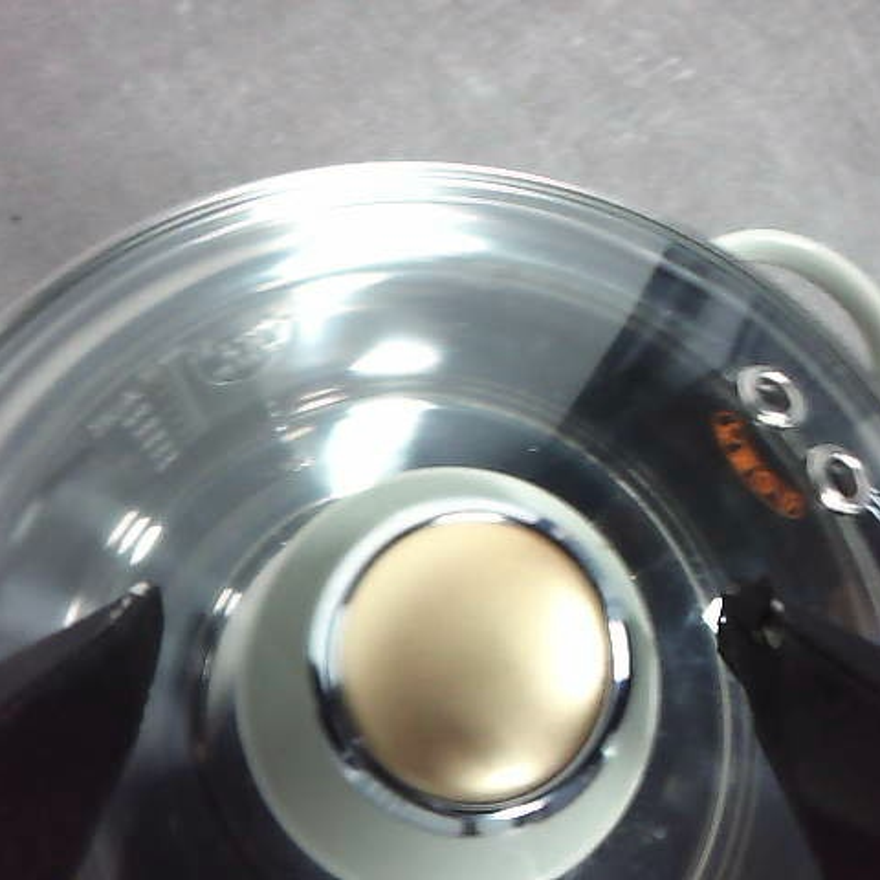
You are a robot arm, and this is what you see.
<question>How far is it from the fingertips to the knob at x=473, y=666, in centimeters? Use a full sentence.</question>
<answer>The straight-line distance between the gripper tips and the knob at x=473, y=666 is 1.4 cm.</answer>
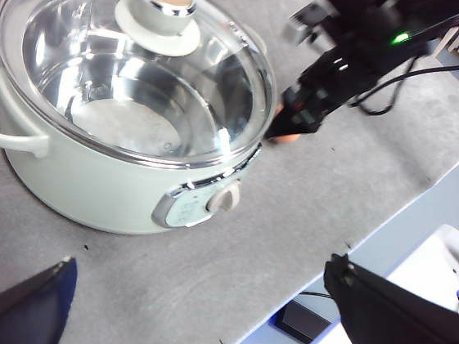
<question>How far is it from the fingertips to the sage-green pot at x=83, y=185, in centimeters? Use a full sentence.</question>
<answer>The straight-line distance between the gripper tips and the sage-green pot at x=83, y=185 is 18.4 cm.</answer>
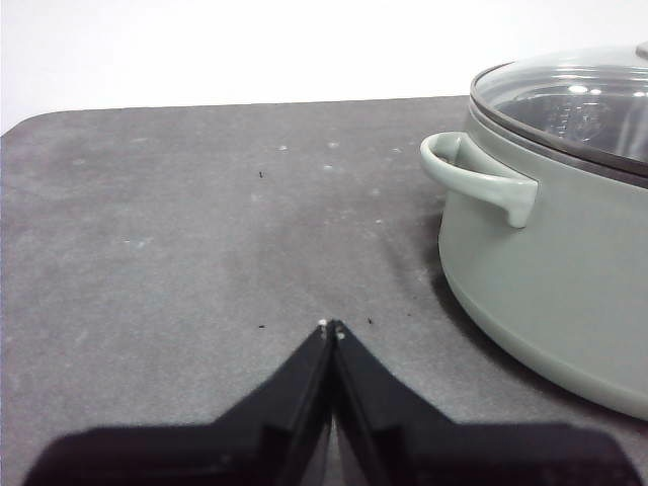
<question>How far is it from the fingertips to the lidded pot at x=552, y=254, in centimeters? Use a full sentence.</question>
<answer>The straight-line distance between the gripper tips and the lidded pot at x=552, y=254 is 13.3 cm.</answer>
